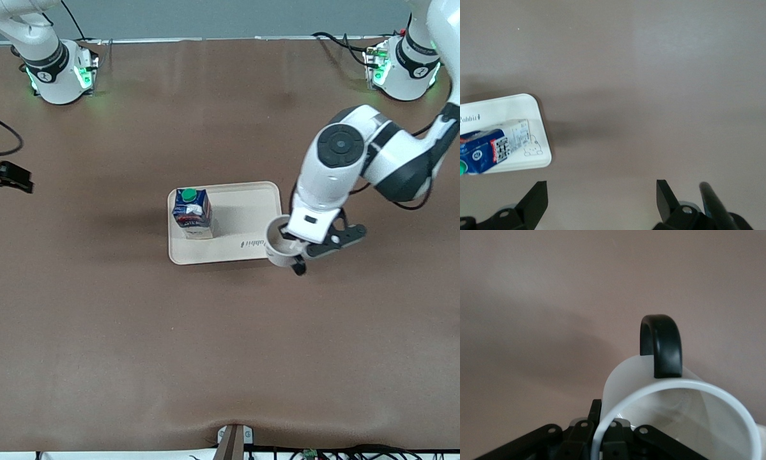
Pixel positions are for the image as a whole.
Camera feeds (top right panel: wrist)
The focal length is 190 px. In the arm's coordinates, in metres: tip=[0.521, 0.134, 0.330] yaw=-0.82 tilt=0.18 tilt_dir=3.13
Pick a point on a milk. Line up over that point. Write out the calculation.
Milk: at (493, 149)
Where the gripper would land: (624, 107)
Gap right in the picture ≈ -0.265 m
Gap up in the picture ≈ -0.062 m
Picture right, in the arm's axes = (cos(yaw), sin(yaw)) = (cos(-0.82), sin(-0.82)) = (0.682, -0.731)
Picture up, in the arm's axes = (-sin(yaw), cos(yaw)) = (0.731, 0.682)
Move = gap right · picture right + gap up · picture up = -0.265 · (0.682, -0.731) + (-0.062) · (0.731, 0.682) = (-0.226, 0.151) m
New position = tip + move = (0.521, 0.134) + (-0.226, 0.151) = (0.295, 0.285) m
Length of the move = √((-0.226)² + 0.151²) = 0.272 m
Lined up before moving (within 0.02 m)? 0.272 ≥ 0.02, so no
